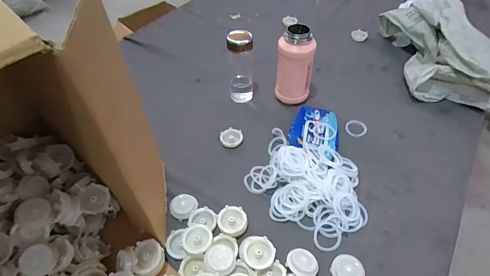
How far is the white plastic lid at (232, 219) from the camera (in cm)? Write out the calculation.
Opposite edges: (232, 206), (232, 237)
Physical size ≈ 6.3 cm
Size in pixels = 237 - 206 = 31 px
Focal length ≈ 310 px
Depth = focal length · physical size / size in pixels = 310 · 6.3 / 31 = 63.0 cm
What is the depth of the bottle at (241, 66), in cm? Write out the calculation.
Opposite edges: (239, 29), (240, 103)
Physical size ≈ 20.7 cm
Size in pixels = √((240 - 239)² + (103 - 29)²) = 74 px
Depth = focal length · physical size / size in pixels = 310 · 20.7 / 74 = 86.7 cm
